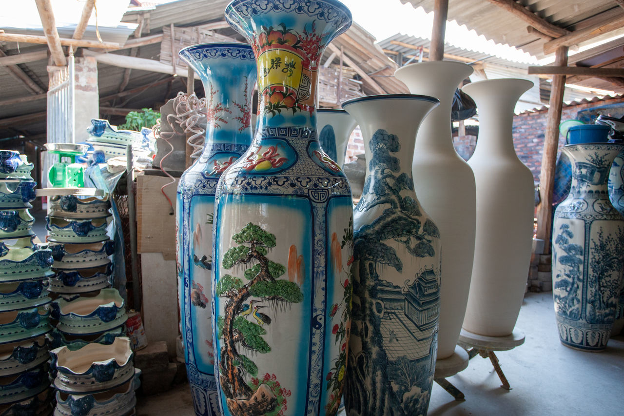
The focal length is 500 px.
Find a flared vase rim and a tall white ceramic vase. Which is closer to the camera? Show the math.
Flared vase rim: at (392, 97), depth: about 193.1 cm
Tall white ceramic vase: at (444, 191), depth: about 226.9 cm
Depths: 193.1 < 226.9
Closer to the camera: flared vase rim
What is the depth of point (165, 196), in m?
2.988
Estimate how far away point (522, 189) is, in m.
2.690
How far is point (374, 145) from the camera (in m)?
2.033
